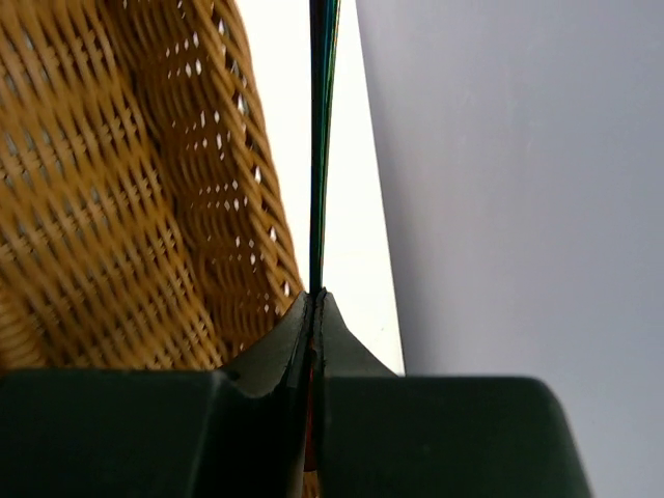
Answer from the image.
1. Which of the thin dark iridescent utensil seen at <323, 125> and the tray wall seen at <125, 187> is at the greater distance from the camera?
The tray wall
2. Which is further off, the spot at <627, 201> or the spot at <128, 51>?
The spot at <627, 201>
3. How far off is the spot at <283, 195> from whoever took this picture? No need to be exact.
Around 10 inches
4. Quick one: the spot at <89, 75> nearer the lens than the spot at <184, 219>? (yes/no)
Yes
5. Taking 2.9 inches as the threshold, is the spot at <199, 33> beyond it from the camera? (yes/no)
Yes
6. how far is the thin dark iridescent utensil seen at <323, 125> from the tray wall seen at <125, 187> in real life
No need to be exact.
Around 4 inches
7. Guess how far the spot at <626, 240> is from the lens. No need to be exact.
Around 12 inches
